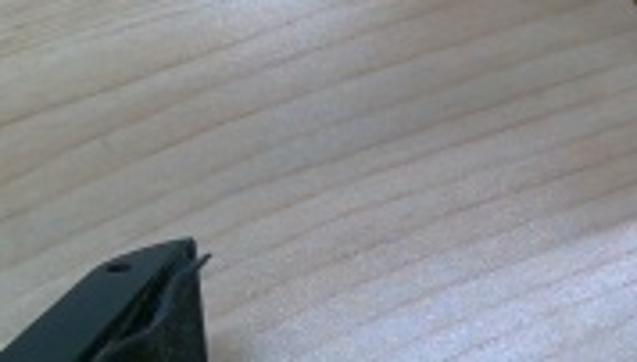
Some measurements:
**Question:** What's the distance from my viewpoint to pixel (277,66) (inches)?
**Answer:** 5.6 in

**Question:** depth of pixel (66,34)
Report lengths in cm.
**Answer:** 14.9 cm

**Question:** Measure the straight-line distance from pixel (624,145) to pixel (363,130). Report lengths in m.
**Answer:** 0.044 m

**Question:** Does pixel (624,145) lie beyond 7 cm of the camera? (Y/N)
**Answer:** Y

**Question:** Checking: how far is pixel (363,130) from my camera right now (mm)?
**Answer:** 133 mm

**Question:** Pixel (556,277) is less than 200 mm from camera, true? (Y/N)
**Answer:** Y

